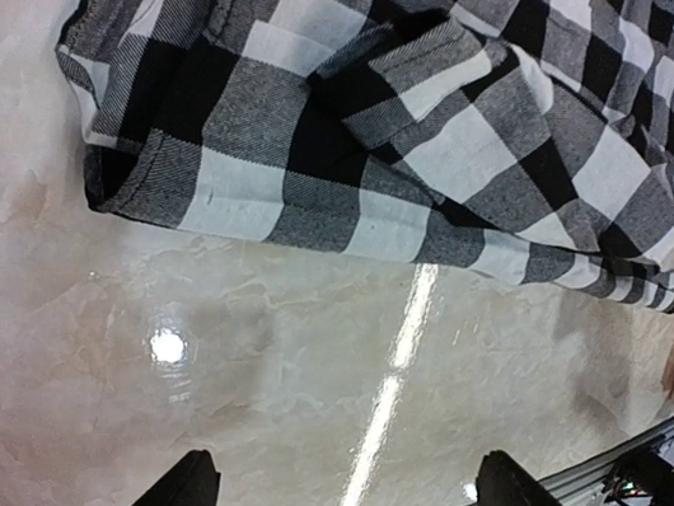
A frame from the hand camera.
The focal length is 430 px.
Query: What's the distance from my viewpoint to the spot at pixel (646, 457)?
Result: 20.4in
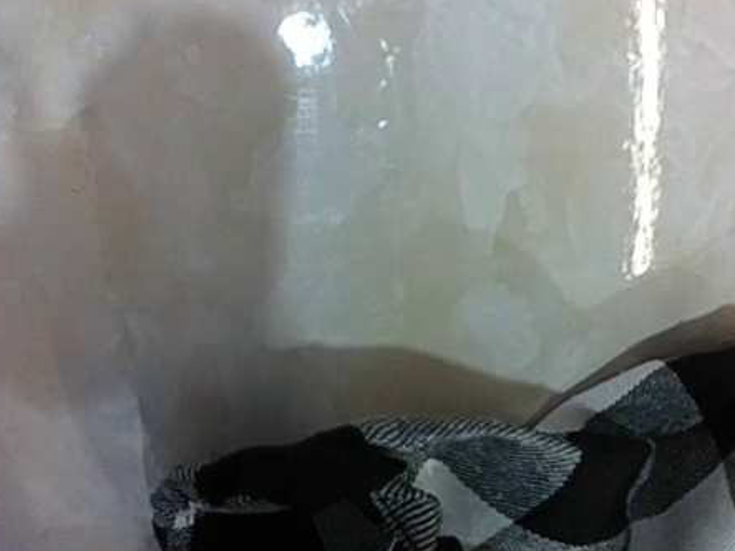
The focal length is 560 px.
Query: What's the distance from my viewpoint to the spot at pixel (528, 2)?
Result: 4.0in
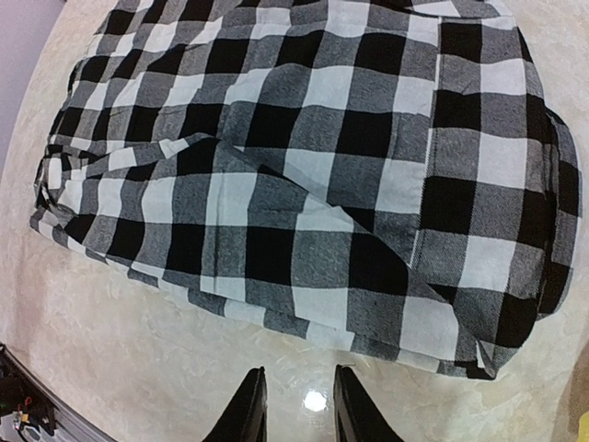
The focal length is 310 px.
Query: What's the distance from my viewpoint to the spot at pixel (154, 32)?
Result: 12.1in
